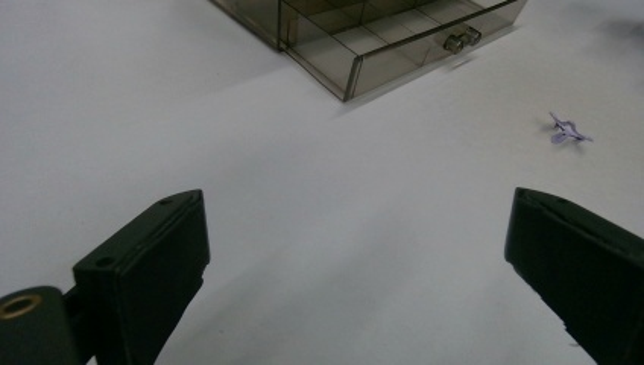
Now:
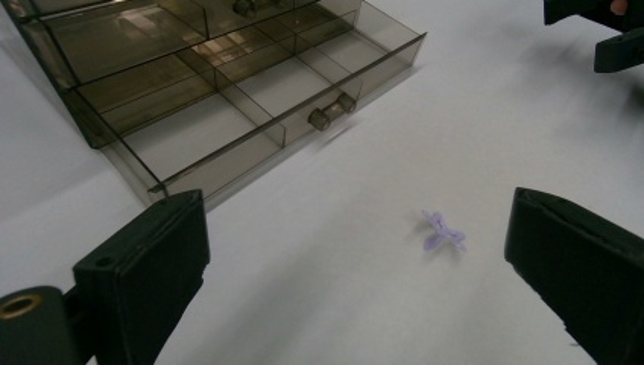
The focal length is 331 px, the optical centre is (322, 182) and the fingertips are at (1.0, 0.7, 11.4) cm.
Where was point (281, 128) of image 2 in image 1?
[422, 50]
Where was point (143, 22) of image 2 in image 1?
out of view
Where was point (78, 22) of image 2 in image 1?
out of view
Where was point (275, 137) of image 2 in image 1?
[413, 58]
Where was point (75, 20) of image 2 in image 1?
out of view
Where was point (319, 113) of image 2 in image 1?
[454, 38]
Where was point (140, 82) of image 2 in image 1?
[311, 5]
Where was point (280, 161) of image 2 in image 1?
[418, 76]
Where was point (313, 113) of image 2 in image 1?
[449, 38]
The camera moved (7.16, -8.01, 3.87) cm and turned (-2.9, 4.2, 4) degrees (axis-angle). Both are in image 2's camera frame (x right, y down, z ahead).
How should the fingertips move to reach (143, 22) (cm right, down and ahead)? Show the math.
Match in image 1: out of view, so can't triangulate
Depth: about 15.8 cm
Right of the camera: about -8.6 cm
Down from the camera: about -7.8 cm
Offset = (right, down, depth) - fingertips = (-8.6, -7.8, 15.8) - (1.0, 0.7, 11.4) = (-9.6, -8.5, 4.4) cm
Between the fingers? no
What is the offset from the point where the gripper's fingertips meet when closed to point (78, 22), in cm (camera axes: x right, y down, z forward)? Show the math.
Match in image 1: out of view, so can't triangulate
Depth: about 13.8 cm
Right of the camera: about -10.3 cm
Down from the camera: about -6.8 cm
Offset = (right, down, depth) - fingertips = (-10.3, -6.8, 13.8) - (1.0, 0.7, 11.4) = (-11.3, -7.5, 2.4) cm
Between the fingers? no
